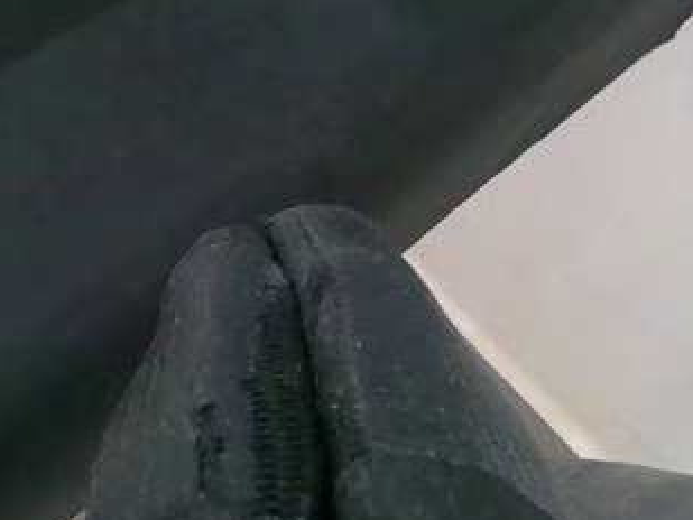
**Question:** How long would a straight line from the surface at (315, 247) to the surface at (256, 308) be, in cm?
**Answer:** Approx. 1.2 centimeters.

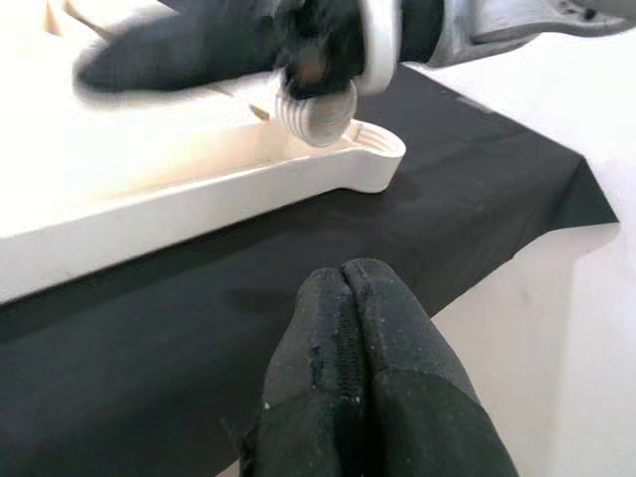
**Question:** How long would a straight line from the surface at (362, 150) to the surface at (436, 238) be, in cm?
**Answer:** Approx. 10.0 centimeters.

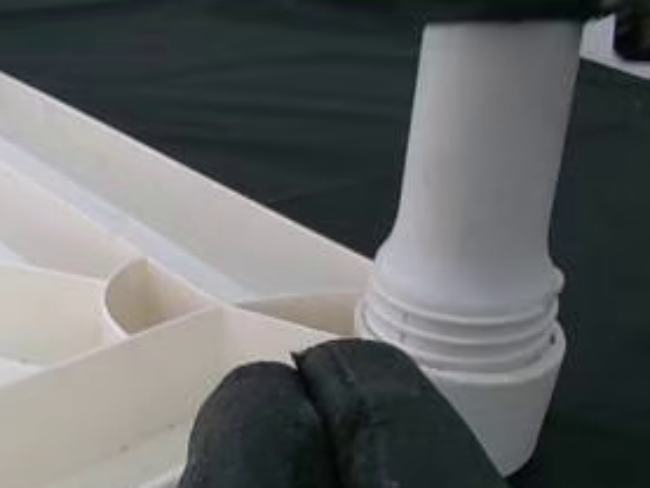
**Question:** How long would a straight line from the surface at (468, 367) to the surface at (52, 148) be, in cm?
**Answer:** Approx. 22.2 centimeters.

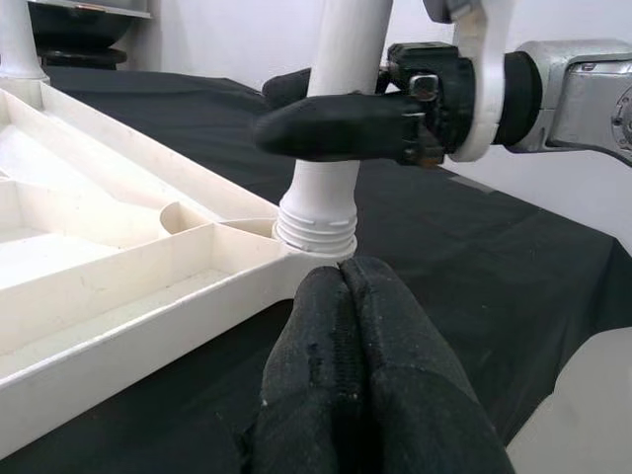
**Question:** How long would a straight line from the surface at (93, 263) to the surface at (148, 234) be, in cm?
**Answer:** Approx. 5.8 centimeters.

